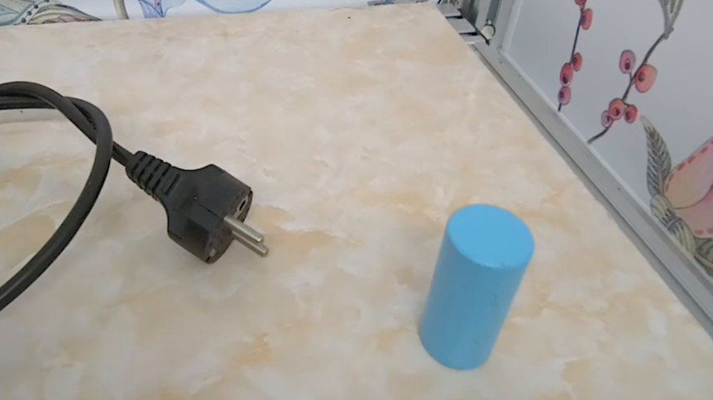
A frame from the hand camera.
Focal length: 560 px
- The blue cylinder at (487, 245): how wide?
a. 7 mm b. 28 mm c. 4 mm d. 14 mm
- b
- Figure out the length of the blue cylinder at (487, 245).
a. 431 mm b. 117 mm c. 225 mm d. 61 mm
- d
